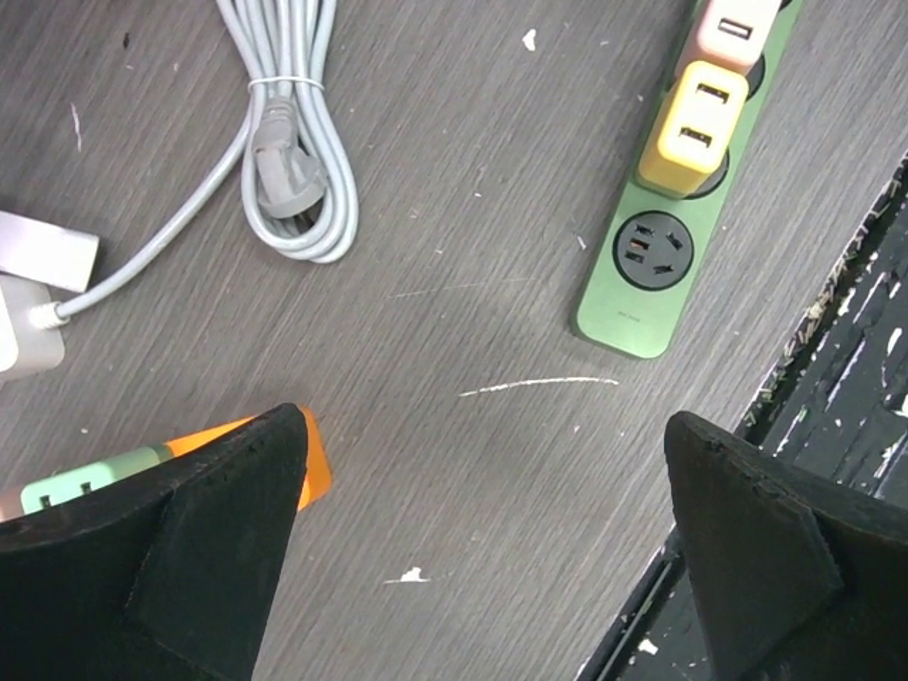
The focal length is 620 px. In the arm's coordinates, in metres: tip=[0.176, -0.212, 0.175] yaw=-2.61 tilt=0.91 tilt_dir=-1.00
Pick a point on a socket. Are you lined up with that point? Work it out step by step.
Socket: pixel (629, 315)
Where the gripper would land if lowered vertically: (504, 391)
Offset right in the image: about 0.058 m
Offset up in the image: about 0.035 m
Image right, in the arm's axes = (cos(yaw), sin(yaw)) = (cos(-2.61), sin(-2.61)) = (-0.862, -0.507)
Image up, in the arm's axes = (-sin(yaw), cos(yaw)) = (0.507, -0.862)
Move = offset right * image right + offset up * image up = 0.058 * (-0.862, -0.507) + 0.035 * (0.507, -0.862) = (-0.032, -0.060) m
New position = tip + move = (0.176, -0.212) + (-0.032, -0.060) = (0.144, -0.272) m
Distance to move = sqrt((-0.032)^2 + (-0.060)^2) = 0.068 m
Lined up (within 0.02 m)? 0.068 >= 0.02, so no
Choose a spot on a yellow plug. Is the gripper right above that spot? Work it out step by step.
Yellow plug: pixel (704, 102)
Where the gripper would land if lowered vertically: (504, 391)
Offset right in the image: about 0.078 m
Offset up in the image: about 0.112 m
Image right, in the arm's axes = (cos(yaw), sin(yaw)) = (cos(-2.61), sin(-2.61)) = (-0.862, -0.507)
Image up, in the arm's axes = (-sin(yaw), cos(yaw)) = (0.507, -0.862)
Move = offset right * image right + offset up * image up = 0.078 * (-0.862, -0.507) + 0.112 * (0.507, -0.862) = (-0.010, -0.136) m
New position = tip + move = (0.176, -0.212) + (-0.010, -0.136) = (0.166, -0.348) m
Distance to move = sqrt((-0.010)^2 + (-0.136)^2) = 0.136 m
Lined up (within 0.02 m)? 0.136 >= 0.02, so no
